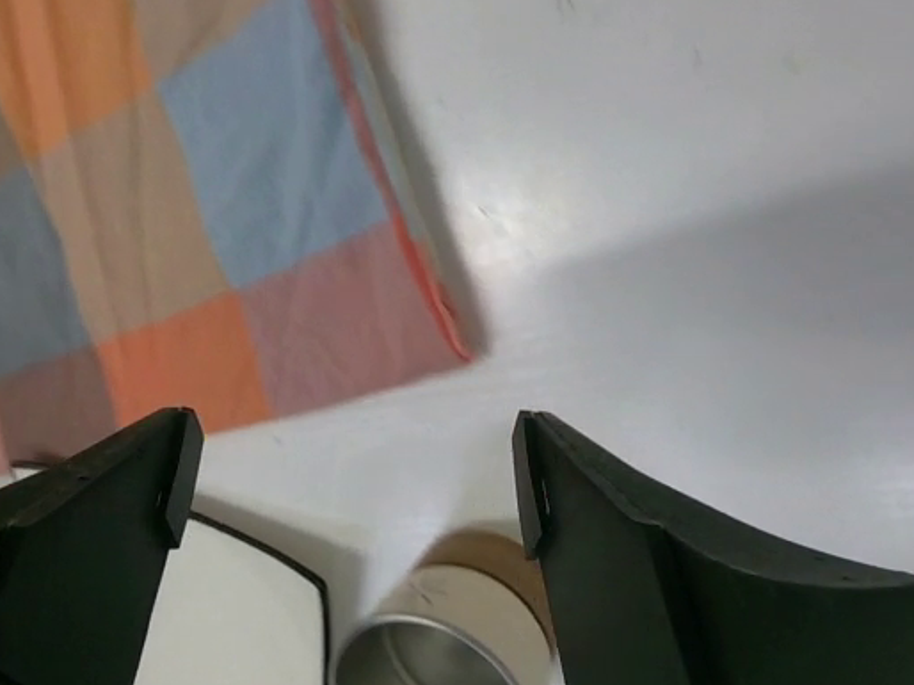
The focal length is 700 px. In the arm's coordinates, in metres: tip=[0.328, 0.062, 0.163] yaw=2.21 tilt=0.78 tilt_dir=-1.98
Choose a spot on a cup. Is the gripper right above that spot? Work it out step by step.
Cup: at (443, 680)
Where the gripper would land: (535, 313)
Gap right in the image ≈ -0.022 m
Gap up in the image ≈ -0.152 m
Image right, in the arm's axes = (cos(yaw), sin(yaw)) = (cos(2.21), sin(2.21)) = (-0.597, 0.803)
Image up, in the arm's axes = (-sin(yaw), cos(yaw)) = (-0.803, -0.597)
Move = gap right · image right + gap up · image up = -0.022 · (-0.597, 0.803) + (-0.152) · (-0.803, -0.597) = (0.135, 0.073) m
Goal = tip + move = (0.328, 0.062) + (0.135, 0.073) = (0.463, 0.135) m
Distance to move = √(0.135² + 0.073²) = 0.153 m
Lined up (within 0.02 m)? 0.153 ≥ 0.02, so no
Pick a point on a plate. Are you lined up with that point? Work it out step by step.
Plate: at (240, 646)
Where the gripper would land: (535, 313)
Gap right in the image ≈ -0.157 m
Gap up in the image ≈ -0.203 m
Image right, in the arm's axes = (cos(yaw), sin(yaw)) = (cos(2.21), sin(2.21)) = (-0.597, 0.803)
Image up, in the arm's axes = (-sin(yaw), cos(yaw)) = (-0.803, -0.597)
Move = gap right · image right + gap up · image up = -0.157 · (-0.597, 0.803) + (-0.203) · (-0.803, -0.597) = (0.257, -0.005) m
Goal = tip + move = (0.328, 0.062) + (0.257, -0.005) = (0.585, 0.057) m
Distance to move = √(0.257² + (-0.005)²) = 0.257 m
Lined up (within 0.02 m)? 0.257 ≥ 0.02, so no
